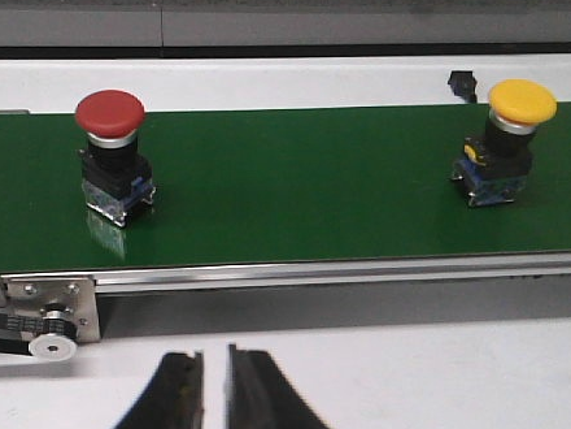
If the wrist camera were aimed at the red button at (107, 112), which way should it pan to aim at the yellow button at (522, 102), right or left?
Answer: Right
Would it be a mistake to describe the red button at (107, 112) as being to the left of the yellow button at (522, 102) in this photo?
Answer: No
